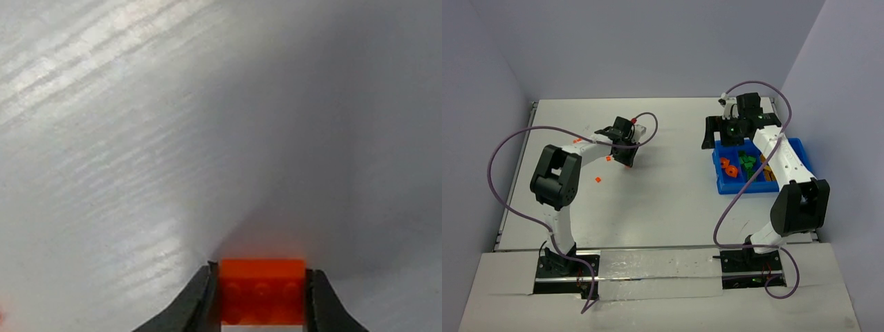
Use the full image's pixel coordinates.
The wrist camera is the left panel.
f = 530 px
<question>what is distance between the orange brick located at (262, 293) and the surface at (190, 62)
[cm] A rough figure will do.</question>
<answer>Close to 6 cm.</answer>
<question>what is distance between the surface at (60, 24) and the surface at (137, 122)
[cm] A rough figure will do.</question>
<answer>Close to 3 cm.</answer>
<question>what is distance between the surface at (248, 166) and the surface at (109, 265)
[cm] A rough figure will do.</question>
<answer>Close to 5 cm.</answer>
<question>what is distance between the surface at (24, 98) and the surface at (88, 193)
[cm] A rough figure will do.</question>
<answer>Close to 3 cm.</answer>
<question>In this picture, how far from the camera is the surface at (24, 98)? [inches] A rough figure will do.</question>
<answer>Somewhere near 6 in.</answer>
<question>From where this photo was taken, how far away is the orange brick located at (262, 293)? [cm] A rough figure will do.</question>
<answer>The camera is 14 cm from the orange brick located at (262, 293).</answer>
